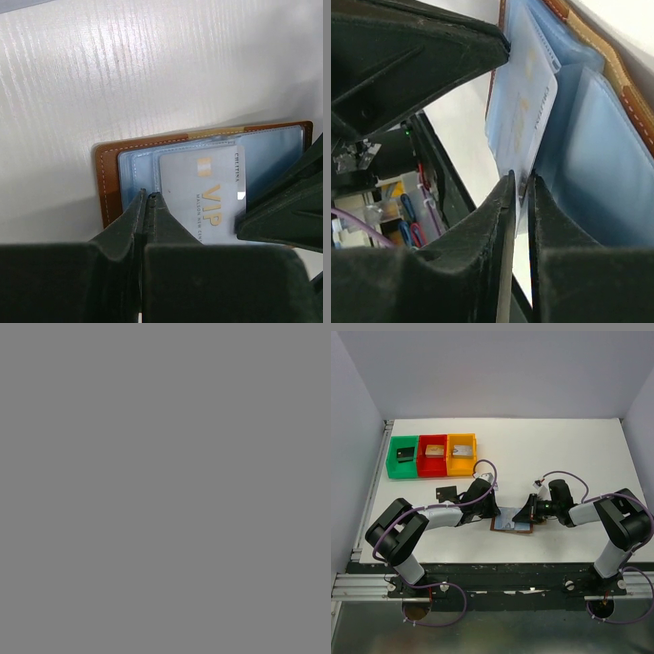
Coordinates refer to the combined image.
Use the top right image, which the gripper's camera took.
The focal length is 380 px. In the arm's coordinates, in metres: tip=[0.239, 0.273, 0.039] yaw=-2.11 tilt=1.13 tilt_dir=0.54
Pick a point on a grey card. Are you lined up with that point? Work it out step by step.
Grey card: pixel (527, 106)
Going straight down, the gripper lands at: (522, 184)
Offset right in the picture: about -0.002 m
Offset up in the picture: about 0.031 m
Picture right, in the arm's axes = (cos(yaw), sin(yaw)) = (cos(-2.11), sin(-2.11)) = (-0.513, -0.858)
Picture up, in the arm's axes = (-sin(yaw), cos(yaw)) = (0.858, -0.513)
Move = offset right * picture right + offset up * picture up = -0.002 * (-0.513, -0.858) + 0.031 * (0.858, -0.513) = (0.028, -0.014) m
Goal = tip + move = (0.239, 0.273) + (0.028, -0.014) = (0.267, 0.259) m
Length of the move = sqrt(0.028^2 + (-0.014)^2) = 0.031 m
Lined up (within 0.02 m)? 0.031 >= 0.02, so no
